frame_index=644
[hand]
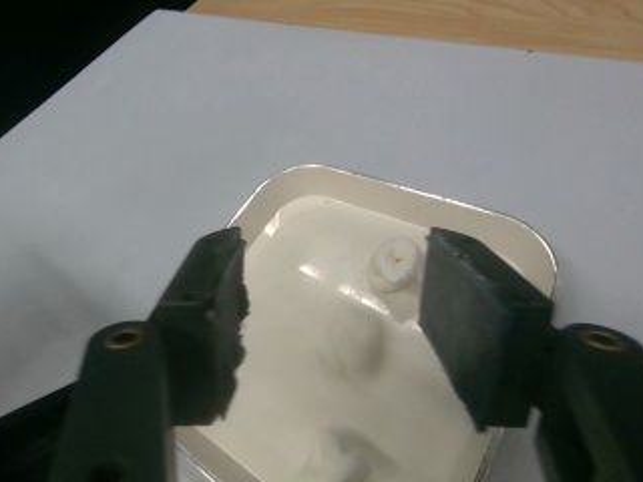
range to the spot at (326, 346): 194 millimetres.
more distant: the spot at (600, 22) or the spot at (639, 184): The spot at (600, 22).
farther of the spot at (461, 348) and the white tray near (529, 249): The white tray near (529, 249).
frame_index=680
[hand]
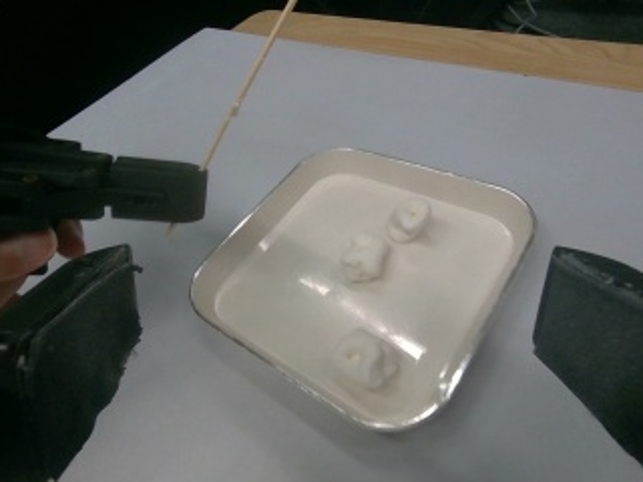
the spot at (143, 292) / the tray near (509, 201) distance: 224 millimetres.
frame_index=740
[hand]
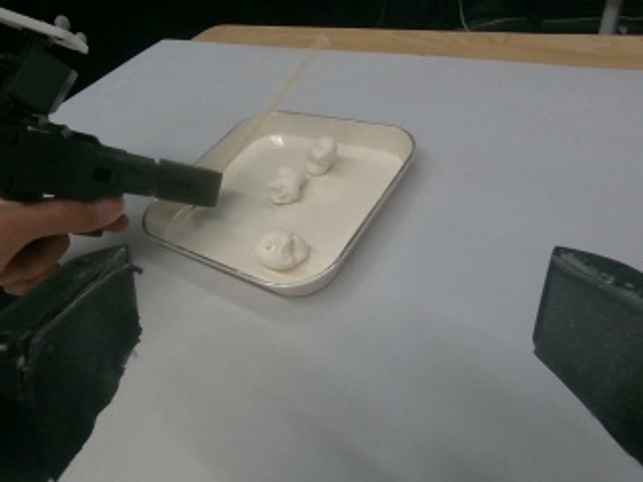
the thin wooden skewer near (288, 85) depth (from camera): 424 millimetres.
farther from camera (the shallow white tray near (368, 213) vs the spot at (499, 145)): The spot at (499, 145).
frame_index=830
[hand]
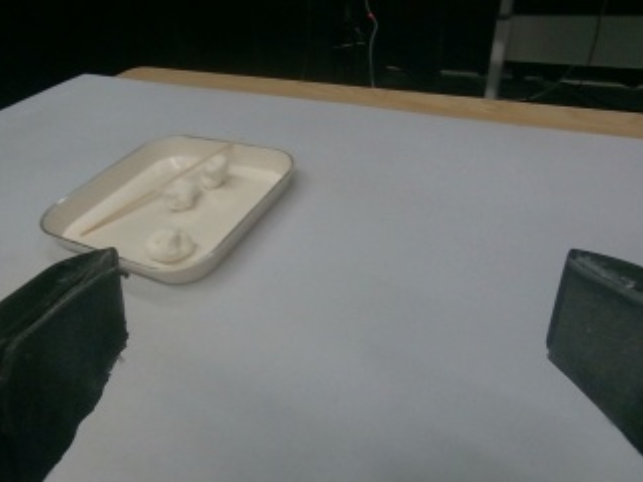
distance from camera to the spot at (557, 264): 254 millimetres.
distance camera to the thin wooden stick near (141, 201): 336 millimetres.
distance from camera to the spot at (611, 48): 1445 millimetres.
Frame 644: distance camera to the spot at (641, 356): 68 millimetres.
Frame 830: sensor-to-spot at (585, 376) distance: 82 millimetres.
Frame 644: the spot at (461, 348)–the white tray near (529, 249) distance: 112 millimetres.
